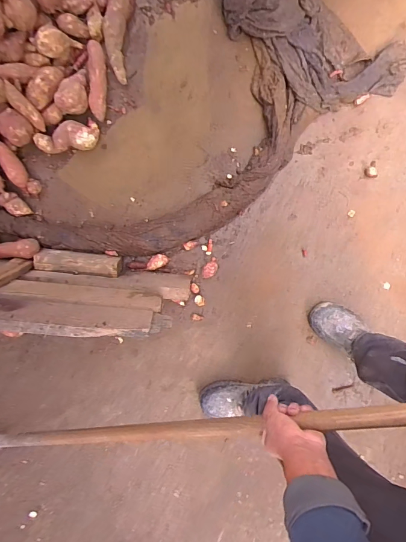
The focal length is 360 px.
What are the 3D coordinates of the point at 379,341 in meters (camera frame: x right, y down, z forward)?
(0.476, 0.191, 0.968)

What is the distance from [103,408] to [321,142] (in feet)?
3.660

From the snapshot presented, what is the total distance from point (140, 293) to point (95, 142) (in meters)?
0.532

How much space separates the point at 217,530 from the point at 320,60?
155.5 centimetres

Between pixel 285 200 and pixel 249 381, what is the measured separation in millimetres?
596

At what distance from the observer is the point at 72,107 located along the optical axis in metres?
1.111

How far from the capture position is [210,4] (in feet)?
3.916

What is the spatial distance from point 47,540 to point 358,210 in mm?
1476

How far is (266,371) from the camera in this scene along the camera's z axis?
1.147 meters

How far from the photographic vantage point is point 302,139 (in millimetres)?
1169

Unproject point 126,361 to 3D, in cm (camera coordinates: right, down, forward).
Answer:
(-24.1, 28.5, 113.1)

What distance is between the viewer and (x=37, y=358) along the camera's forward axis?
113.8 cm

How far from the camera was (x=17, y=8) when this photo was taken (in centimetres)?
104.6

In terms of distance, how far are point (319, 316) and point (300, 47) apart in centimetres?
85.7

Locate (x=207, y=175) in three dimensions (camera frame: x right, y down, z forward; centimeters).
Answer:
(1.5, -31.4, 117.8)

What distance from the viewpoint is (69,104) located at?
43.78 inches

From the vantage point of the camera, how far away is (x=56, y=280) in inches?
42.68

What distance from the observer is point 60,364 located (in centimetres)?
113.2
